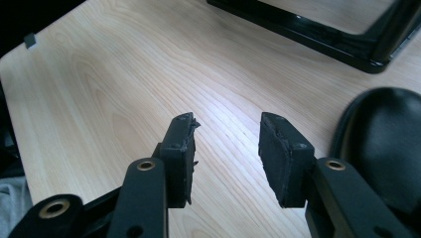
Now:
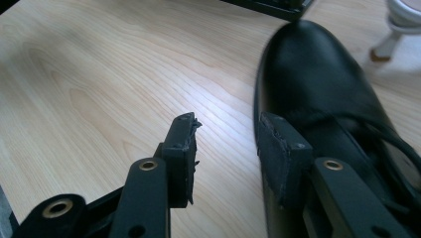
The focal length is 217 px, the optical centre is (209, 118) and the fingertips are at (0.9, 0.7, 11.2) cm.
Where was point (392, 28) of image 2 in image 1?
out of view
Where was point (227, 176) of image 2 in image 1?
out of view
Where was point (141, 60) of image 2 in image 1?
[191, 94]
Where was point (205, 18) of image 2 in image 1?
[265, 55]
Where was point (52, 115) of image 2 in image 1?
[92, 140]
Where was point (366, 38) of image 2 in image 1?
out of view
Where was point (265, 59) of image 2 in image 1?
[351, 124]
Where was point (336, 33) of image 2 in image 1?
out of view
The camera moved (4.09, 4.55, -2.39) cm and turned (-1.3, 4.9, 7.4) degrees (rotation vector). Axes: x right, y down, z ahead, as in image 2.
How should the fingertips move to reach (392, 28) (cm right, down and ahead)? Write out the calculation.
In image 1: out of view, so can't triangulate
Estimated depth ≈ 17.1 cm
Right of the camera ≈ 14.6 cm
Down from the camera ≈ -7.2 cm
From the fingertips = (right, down, depth) - fingertips = (14.6, -7.2, 17.1) - (0.9, 0.7, 11.2) = (13.7, -7.9, 5.9) cm
Between the fingers? no
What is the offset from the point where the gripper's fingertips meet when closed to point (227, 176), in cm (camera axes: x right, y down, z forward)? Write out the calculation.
In image 1: out of view, so can't triangulate
Estimated depth ≈ 19.2 cm
Right of the camera = (x - centre x) * depth / focal length = (227 - 209) * 19.2 / 217 = 1.6 cm
Down from the camera = (y - centre y) * depth / focal length = (176 - 118) * 19.2 / 217 = 5.1 cm
From the fingertips = (right, down, depth) - fingertips = (1.6, 5.1, 19.2) - (0.9, 0.7, 11.2) = (0.7, 4.4, 8.0) cm
Between the fingers? no
